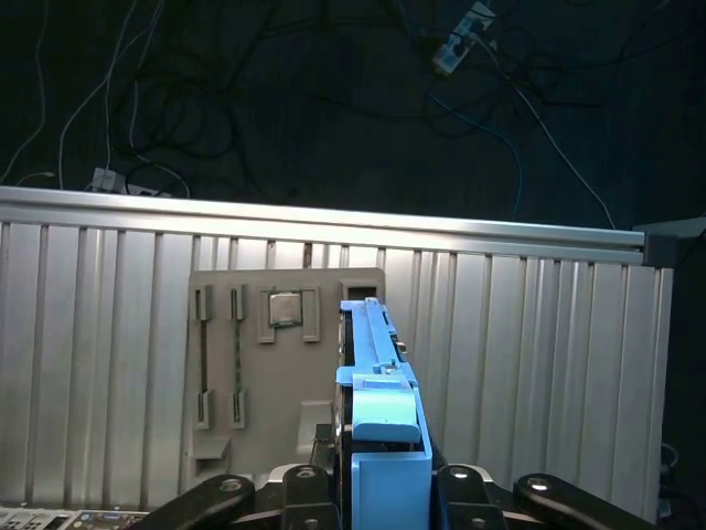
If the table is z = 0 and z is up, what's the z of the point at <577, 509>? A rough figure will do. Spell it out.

Thirty-eight centimetres

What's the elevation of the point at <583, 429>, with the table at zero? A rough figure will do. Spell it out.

Zero centimetres

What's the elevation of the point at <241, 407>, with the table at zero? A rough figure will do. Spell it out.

Three centimetres

